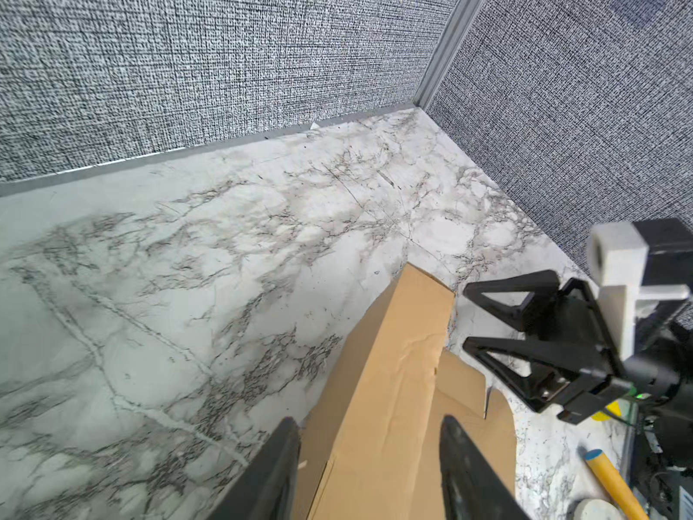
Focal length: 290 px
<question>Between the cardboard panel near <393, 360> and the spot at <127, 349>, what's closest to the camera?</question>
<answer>The cardboard panel near <393, 360></answer>
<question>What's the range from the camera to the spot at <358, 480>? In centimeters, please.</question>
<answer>14.9 cm</answer>
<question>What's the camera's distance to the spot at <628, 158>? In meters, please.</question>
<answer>0.550 m</answer>
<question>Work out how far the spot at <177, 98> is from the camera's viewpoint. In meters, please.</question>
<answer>0.414 m</answer>
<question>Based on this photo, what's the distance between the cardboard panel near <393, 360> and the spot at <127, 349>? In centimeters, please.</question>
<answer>25.5 cm</answer>
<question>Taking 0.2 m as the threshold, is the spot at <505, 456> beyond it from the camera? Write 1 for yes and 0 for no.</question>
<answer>1</answer>
